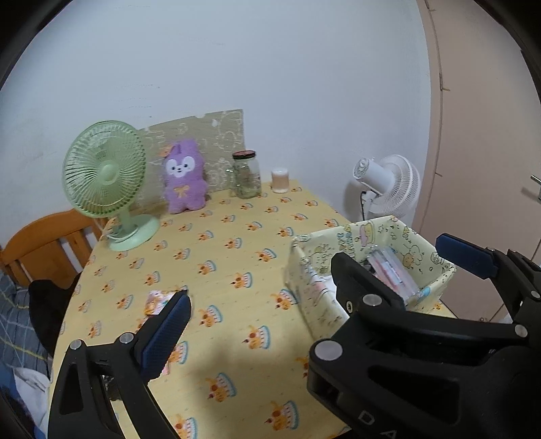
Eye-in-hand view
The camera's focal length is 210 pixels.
Pixel 315,309 — depth? Use millimetres. Just the number.
218
which of pixel 164,346 and pixel 255,177 does the camera see from farther away
pixel 255,177
Tell me: pixel 274,136 or pixel 108,294, which is nearer the camera?
pixel 108,294
Between pixel 164,346 and pixel 108,294, what's the distance? Use millimetres. Just the number.
383
